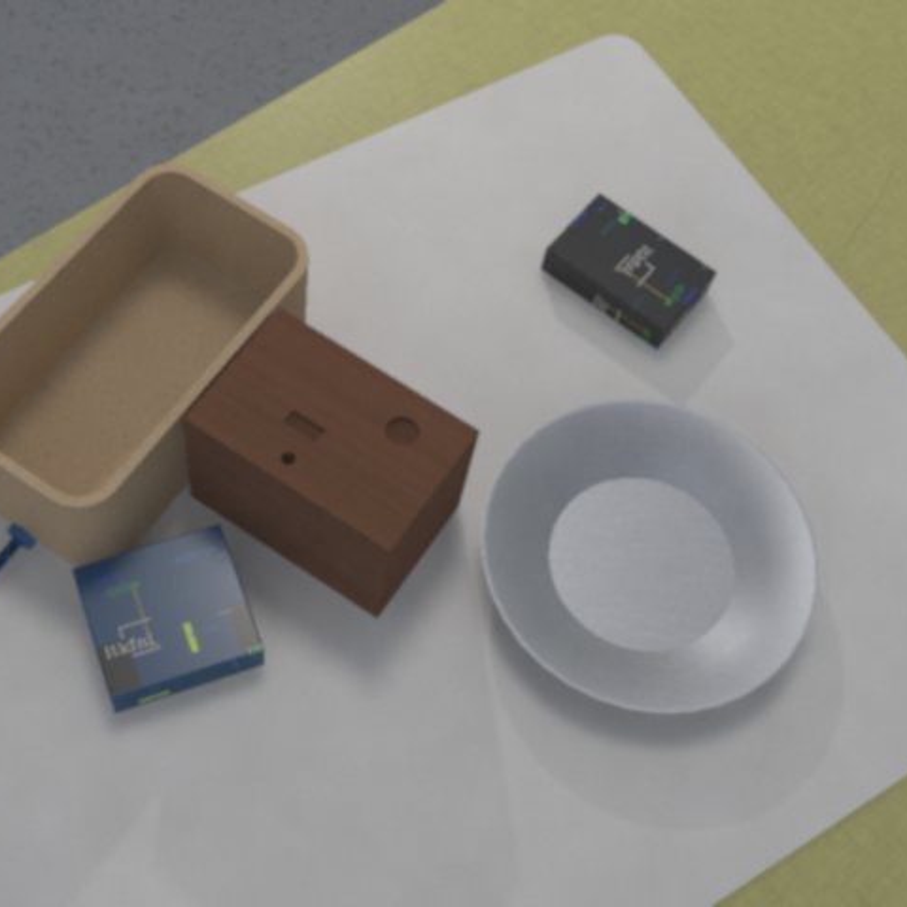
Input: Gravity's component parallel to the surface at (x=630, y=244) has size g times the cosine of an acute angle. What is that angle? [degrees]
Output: 90 deg
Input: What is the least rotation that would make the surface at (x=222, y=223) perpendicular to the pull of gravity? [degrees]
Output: 90 deg
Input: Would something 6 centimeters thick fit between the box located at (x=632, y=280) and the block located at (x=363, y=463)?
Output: Yes
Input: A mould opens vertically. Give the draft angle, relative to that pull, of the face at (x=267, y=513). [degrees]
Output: 0 deg
